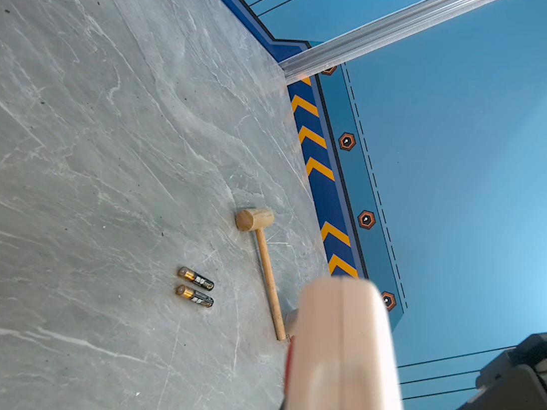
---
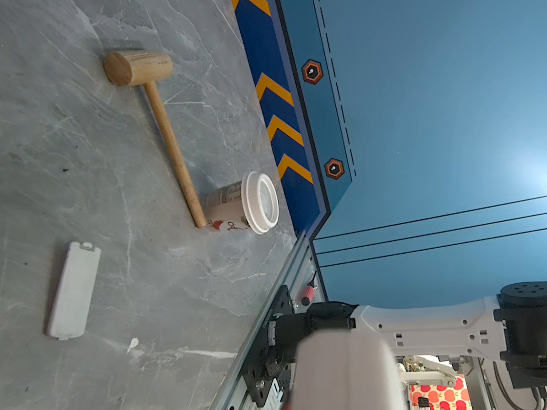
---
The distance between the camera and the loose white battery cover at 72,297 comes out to 264 millimetres.
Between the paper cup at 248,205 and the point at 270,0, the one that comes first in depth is the paper cup at 248,205.
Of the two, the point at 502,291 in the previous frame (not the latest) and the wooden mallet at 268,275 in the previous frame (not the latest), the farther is the point at 502,291 in the previous frame (not the latest).
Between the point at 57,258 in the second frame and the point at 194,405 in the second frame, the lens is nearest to the point at 57,258 in the second frame.
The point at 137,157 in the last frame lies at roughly 355 millimetres from the camera.
